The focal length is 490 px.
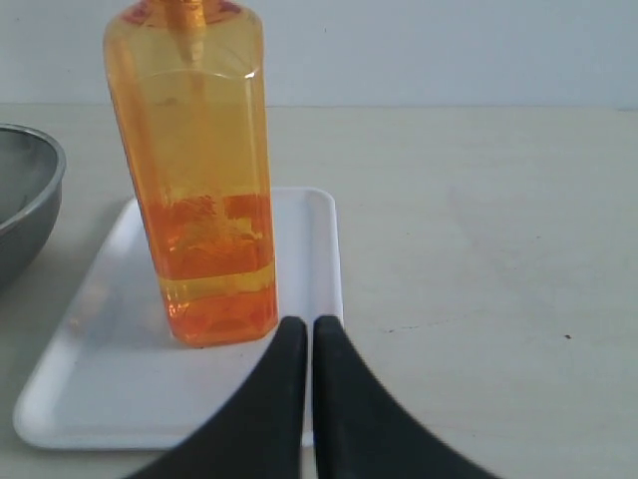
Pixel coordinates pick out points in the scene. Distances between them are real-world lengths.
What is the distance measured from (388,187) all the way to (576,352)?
232mm

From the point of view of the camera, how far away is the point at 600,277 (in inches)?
15.34

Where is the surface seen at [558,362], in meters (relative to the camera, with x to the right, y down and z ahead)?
(0.157, 0.093, 0.323)

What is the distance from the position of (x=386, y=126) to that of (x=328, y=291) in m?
0.309

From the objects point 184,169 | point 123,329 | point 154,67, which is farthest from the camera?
point 123,329

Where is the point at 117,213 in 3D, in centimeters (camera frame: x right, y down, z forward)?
(-18.9, -0.6, 46.6)

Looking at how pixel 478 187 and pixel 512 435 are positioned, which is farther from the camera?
pixel 478 187

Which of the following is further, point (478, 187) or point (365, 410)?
point (478, 187)

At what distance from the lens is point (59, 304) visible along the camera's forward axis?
0.370 metres

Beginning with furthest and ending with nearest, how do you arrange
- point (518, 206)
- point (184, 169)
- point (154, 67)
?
1. point (518, 206)
2. point (184, 169)
3. point (154, 67)

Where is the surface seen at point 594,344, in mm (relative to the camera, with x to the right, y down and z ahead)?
(187, 84, 335)

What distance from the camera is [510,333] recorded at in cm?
34.4

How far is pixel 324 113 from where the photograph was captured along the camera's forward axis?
0.653 m

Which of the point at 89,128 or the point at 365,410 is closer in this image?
the point at 365,410

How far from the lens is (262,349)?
33.4cm

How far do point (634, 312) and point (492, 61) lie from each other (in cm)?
37.0

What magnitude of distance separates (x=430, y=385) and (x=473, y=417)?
0.099 ft

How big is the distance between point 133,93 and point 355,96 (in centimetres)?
45.7

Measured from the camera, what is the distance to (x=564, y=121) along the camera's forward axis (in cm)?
62.2

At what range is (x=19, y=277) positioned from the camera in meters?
0.395

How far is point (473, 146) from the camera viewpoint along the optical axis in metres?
0.570

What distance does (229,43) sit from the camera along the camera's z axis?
0.760 ft

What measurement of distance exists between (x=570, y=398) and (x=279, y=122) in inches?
17.79
